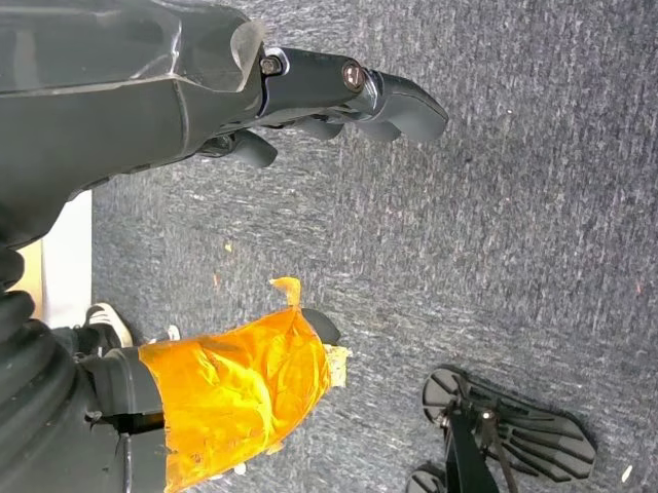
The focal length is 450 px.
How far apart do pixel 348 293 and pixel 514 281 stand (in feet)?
0.903

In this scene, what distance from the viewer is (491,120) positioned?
23.68 inches

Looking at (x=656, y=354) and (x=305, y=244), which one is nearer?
(x=656, y=354)

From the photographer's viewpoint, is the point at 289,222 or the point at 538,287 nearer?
the point at 538,287

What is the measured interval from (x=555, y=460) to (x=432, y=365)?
205 mm

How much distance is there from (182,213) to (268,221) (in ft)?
0.860

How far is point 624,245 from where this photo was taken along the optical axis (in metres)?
0.532

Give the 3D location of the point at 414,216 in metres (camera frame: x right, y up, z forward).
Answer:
(0.131, 0.046, 0.682)

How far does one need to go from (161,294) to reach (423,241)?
27.48 inches

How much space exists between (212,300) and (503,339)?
2.010 feet

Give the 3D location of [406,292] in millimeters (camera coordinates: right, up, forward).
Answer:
(123, -73, 707)

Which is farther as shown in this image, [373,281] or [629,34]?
[373,281]

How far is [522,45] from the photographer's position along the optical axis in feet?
1.871

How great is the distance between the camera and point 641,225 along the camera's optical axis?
1.708ft

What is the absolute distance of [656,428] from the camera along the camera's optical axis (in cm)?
53.6

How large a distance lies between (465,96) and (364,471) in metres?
0.656

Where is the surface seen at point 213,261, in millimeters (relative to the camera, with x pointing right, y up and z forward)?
(-250, -32, 962)

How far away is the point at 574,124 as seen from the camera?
54.7cm

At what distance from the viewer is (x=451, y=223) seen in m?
0.650

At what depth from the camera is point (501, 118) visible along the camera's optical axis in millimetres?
595

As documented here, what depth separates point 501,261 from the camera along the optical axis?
0.616m
